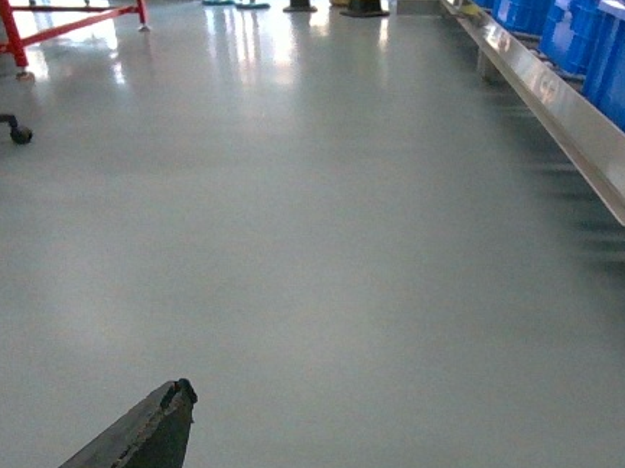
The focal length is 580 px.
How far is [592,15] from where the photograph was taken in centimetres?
112.9

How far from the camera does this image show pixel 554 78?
1.120 metres

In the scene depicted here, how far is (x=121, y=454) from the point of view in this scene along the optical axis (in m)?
0.082

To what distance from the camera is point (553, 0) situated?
1332 millimetres

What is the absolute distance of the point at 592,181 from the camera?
0.904 m

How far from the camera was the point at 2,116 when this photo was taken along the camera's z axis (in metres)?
1.994

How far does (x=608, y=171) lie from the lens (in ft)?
2.760

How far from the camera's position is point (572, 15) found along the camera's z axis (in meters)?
1.206
